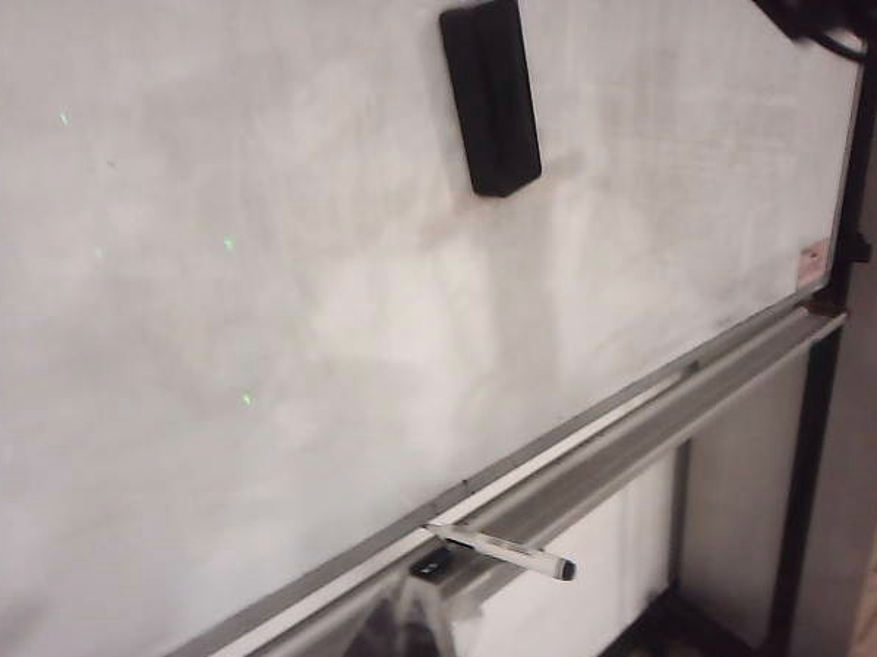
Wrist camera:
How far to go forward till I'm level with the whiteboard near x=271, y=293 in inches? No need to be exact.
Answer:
12 inches
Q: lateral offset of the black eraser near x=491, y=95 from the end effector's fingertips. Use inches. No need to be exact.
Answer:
right 1 inch
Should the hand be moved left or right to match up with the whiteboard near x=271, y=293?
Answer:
left
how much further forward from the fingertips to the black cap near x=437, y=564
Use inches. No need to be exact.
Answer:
12 inches
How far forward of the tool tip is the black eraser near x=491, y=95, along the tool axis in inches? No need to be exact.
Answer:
16 inches
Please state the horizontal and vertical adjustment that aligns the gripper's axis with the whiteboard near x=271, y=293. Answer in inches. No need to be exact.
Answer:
left 4 inches, down 3 inches
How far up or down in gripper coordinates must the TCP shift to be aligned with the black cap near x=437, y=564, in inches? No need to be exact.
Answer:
down 13 inches
